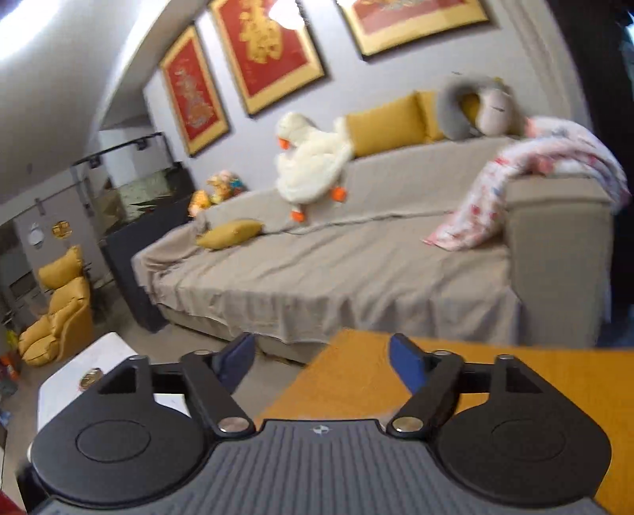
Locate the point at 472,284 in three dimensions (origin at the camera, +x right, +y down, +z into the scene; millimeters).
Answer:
(341, 35, 607)

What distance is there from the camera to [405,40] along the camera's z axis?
1.003 metres

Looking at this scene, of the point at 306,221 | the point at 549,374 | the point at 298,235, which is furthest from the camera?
the point at 306,221

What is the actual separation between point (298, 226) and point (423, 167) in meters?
0.765

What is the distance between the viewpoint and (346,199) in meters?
1.357

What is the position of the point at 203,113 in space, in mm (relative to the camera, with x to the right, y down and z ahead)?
(-910, -1207, 1932)

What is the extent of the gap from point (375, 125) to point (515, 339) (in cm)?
109.8

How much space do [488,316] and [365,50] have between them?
1.295 meters

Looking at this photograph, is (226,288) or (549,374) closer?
(549,374)

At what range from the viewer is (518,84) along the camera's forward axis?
2.740ft

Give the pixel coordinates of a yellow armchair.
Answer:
(59,312)

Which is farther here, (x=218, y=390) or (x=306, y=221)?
(x=306, y=221)

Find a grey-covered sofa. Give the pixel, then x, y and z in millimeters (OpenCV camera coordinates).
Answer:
(337, 269), at (49, 1, 931)

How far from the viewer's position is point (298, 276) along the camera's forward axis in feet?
3.313

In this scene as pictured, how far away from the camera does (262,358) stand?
1345mm

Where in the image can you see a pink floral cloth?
[489,196]

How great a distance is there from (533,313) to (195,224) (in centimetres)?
224.1

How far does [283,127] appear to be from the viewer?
152.7 cm

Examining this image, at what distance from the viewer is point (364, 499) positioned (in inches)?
1.43

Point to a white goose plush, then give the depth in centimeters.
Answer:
(313, 166), 139.8 centimeters

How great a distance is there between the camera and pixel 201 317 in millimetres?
1541
